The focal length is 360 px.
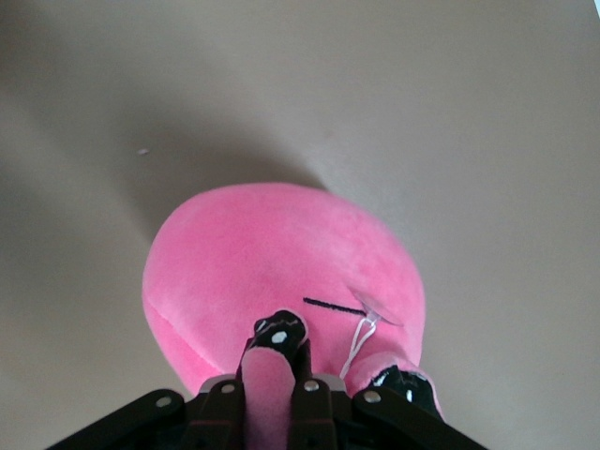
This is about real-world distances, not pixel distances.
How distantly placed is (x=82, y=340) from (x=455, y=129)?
43.8cm

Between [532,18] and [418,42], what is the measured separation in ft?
0.372

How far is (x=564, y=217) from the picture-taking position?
392 millimetres

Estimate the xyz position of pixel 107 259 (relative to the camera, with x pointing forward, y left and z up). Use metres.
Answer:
(0.358, 0.193, -0.032)

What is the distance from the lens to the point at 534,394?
437 millimetres

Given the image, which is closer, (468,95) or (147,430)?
(147,430)

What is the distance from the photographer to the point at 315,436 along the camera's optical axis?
87 mm

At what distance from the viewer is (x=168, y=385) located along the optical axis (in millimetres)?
393

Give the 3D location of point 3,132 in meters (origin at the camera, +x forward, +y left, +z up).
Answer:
(0.325, 0.270, 0.085)

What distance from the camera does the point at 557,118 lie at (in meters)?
0.368

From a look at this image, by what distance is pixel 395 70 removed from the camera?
344 millimetres

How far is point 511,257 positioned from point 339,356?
315 millimetres

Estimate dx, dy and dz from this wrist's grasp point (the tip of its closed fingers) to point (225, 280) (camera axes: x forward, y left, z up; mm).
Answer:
(14, 27, 33)

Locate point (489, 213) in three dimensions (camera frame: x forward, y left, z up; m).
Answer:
(0.383, -0.199, 0.014)

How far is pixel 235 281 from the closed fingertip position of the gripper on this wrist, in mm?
42

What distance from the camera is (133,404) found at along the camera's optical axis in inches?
4.29

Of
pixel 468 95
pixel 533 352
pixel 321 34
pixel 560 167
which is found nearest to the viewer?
pixel 321 34

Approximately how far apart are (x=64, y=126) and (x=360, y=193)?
28.5cm

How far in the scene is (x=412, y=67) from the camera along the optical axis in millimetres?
345

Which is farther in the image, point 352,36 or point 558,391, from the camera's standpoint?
point 558,391

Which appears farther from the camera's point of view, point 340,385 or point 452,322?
point 452,322

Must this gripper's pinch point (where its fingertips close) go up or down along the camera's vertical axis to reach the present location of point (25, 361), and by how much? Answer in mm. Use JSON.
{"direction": "down", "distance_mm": 80}

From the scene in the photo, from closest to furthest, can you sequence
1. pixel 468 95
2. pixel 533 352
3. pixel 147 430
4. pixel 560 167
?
pixel 147 430 < pixel 468 95 < pixel 560 167 < pixel 533 352

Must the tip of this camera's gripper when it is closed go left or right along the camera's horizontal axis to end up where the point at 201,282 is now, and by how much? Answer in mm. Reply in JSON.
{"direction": "left", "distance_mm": 39}

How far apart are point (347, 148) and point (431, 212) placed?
0.111 meters

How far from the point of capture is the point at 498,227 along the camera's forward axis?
38.7 centimetres

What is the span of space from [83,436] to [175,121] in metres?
0.292
